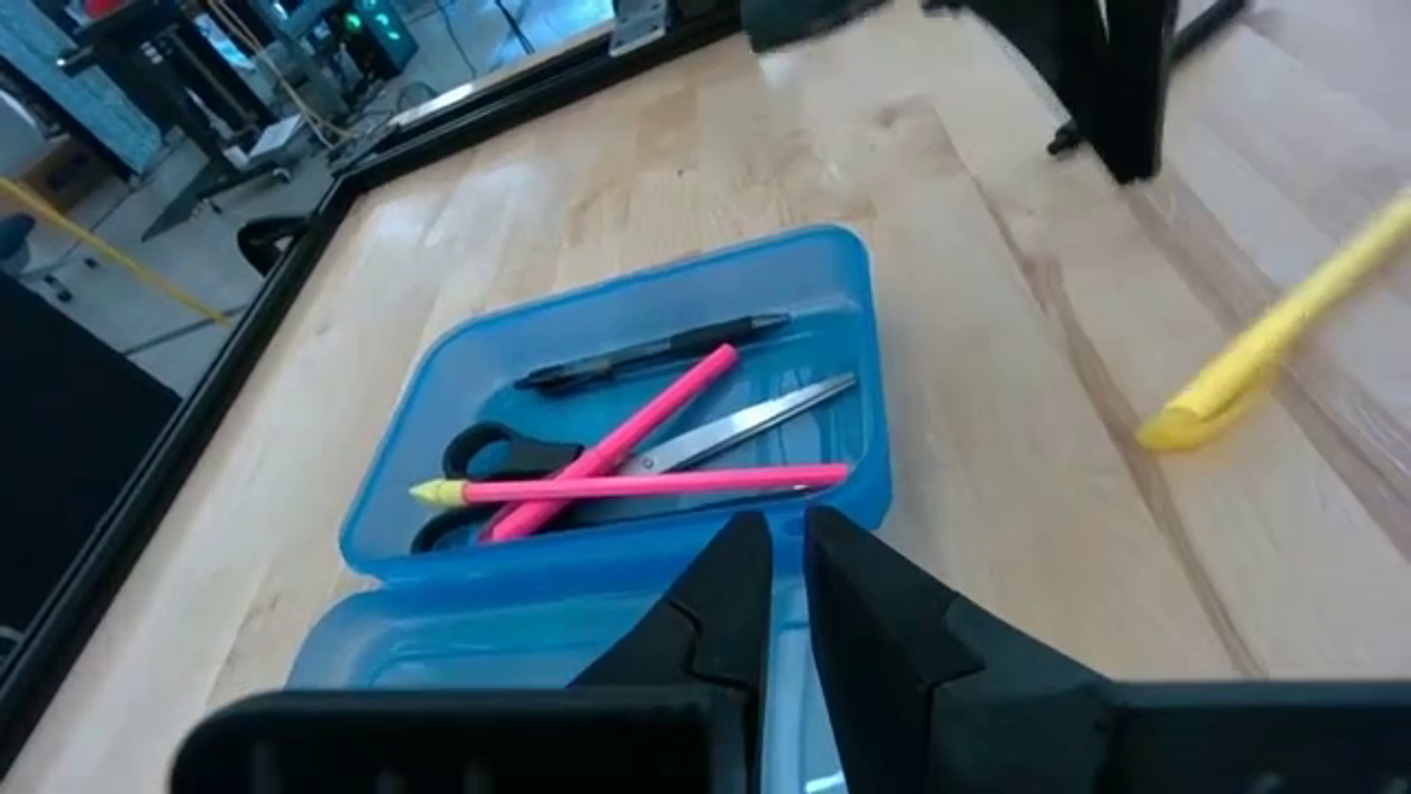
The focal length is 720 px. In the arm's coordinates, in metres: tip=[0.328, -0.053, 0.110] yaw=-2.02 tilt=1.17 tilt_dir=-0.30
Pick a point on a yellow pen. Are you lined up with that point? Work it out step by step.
Yellow pen: at (1231, 382)
Going straight down, the gripper lands at: (903, 784)
Error right in the image ≈ 0.122 m
Error up in the image ≈ 0.097 m
Image right, in the arm's axes = (cos(yaw), sin(yaw)) = (cos(-2.02), sin(-2.02)) = (-0.434, -0.901)
Image up, in the arm's axes = (-sin(yaw), cos(yaw)) = (0.901, -0.434)
Move = error right × image right + error up × image up = 0.122 × (-0.434, -0.901) + 0.097 × (0.901, -0.434) = (0.034, -0.152) m
Target = tip + move = (0.328, -0.053) + (0.034, -0.152) = (0.362, -0.205) m
Distance to move = √(0.034² + (-0.152)²) = 0.156 m
Lined up (within 0.02 m)? 0.156 ≥ 0.02, so no
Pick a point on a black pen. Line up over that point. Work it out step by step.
Black pen: at (561, 378)
Going straight down, the gripper lands at: (903, 784)
Error right in the image ≈ -0.126 m
Error up in the image ≈ 0.193 m
Image right, in the arm's axes = (cos(yaw), sin(yaw)) = (cos(-2.02), sin(-2.02)) = (-0.434, -0.901)
Image up, in the arm's axes = (-sin(yaw), cos(yaw)) = (0.901, -0.434)
Move = error right × image right + error up × image up = -0.126 × (-0.434, -0.901) + 0.193 × (0.901, -0.434) = (0.229, 0.030) m
Target = tip + move = (0.328, -0.053) + (0.229, 0.030) = (0.557, -0.023) m
Distance to move = √(0.229² + 0.030²) = 0.231 m
Lined up to begin with (within 0.02 m)? 0.231 ≥ 0.02, so no
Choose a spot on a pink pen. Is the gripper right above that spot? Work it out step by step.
Pink pen: at (525, 517)
Going straight down, the gripper lands at: (903, 784)
Error right in the image ≈ -0.123 m
Error up in the image ≈ 0.103 m
Image right, in the arm's axes = (cos(yaw), sin(yaw)) = (cos(-2.02), sin(-2.02)) = (-0.434, -0.901)
Image up, in the arm's axes = (-sin(yaw), cos(yaw)) = (0.901, -0.434)
Move = error right × image right + error up × image up = -0.123 × (-0.434, -0.901) + 0.103 × (0.901, -0.434) = (0.146, 0.066) m
Target = tip + move = (0.328, -0.053) + (0.146, 0.066) = (0.474, 0.013) m
Distance to move = √(0.146² + 0.066²) = 0.160 m
Lined up (within 0.02 m)? 0.160 ≥ 0.02, so no
